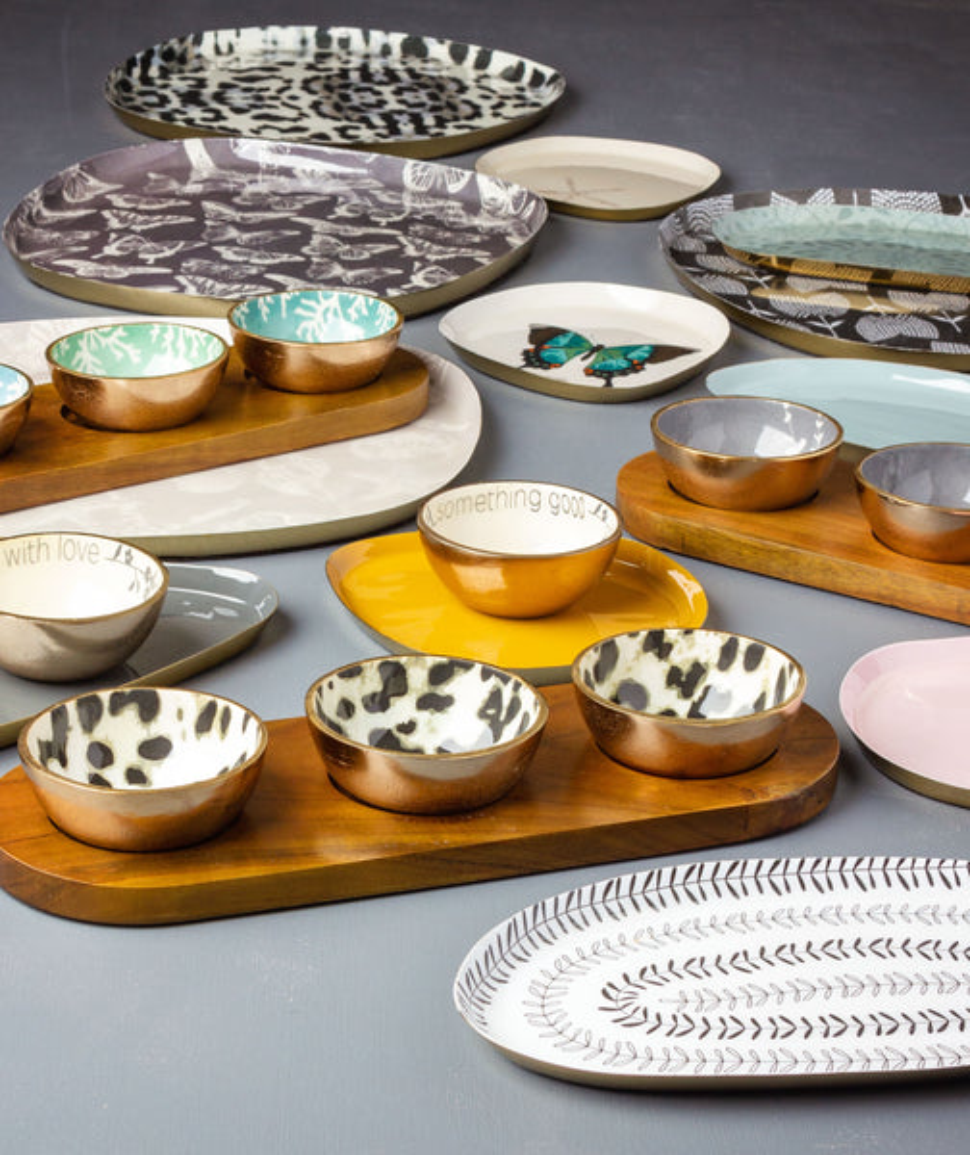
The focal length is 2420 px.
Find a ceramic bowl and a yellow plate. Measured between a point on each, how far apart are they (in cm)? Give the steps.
Ceramic bowl: pixel (143, 765), depth ~ 111.0 cm
Yellow plate: pixel (505, 641), depth ~ 124.2 cm
Gap in the image plane ~ 17.5 cm
Depth gap = 124.2 - 111.0 = 13.2 cm
Total distance = sqrt(gap in the image plane**2 + depth gap**2) = sqrt(17.5**2 + 13.2**2) = 21.9 cm
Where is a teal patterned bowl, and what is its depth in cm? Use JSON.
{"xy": [137, 374], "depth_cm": 144.6}
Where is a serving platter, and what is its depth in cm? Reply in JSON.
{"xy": [331, 87], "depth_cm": 210.6}
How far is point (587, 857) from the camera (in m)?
1.105
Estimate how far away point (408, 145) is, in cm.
192.1
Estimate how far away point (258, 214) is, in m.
1.787
